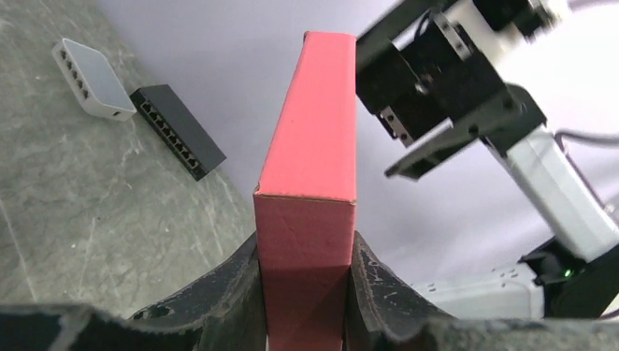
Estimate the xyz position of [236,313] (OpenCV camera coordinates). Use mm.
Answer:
(-14, 27, 78)

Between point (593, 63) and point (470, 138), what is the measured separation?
0.605 metres

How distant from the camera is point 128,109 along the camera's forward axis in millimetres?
548

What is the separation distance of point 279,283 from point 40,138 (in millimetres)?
403

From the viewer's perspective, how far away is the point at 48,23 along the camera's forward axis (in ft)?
1.806

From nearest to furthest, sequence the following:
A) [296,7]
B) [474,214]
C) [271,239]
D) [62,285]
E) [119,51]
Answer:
1. [271,239]
2. [62,285]
3. [119,51]
4. [296,7]
5. [474,214]

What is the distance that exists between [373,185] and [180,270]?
41.8 cm

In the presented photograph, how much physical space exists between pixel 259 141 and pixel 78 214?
1.372 ft

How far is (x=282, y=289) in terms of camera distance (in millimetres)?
116

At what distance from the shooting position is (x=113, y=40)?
2.239 feet

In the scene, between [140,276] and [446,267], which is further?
[446,267]

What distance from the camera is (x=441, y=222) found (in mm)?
780

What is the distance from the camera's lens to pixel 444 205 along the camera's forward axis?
77.2 cm

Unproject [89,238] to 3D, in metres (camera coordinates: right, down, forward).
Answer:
(-0.208, 0.060, 0.388)

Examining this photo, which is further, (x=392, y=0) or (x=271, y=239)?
(x=392, y=0)

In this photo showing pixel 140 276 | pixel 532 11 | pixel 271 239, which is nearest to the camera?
pixel 271 239

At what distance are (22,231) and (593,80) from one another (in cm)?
89.0

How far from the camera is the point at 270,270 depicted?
10.8 centimetres

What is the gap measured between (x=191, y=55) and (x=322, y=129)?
710 mm

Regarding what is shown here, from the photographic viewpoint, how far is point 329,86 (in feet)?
0.477

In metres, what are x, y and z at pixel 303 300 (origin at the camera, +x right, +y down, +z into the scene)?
(-0.002, 0.037, 0.118)

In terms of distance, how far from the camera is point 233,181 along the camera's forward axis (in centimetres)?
80.2
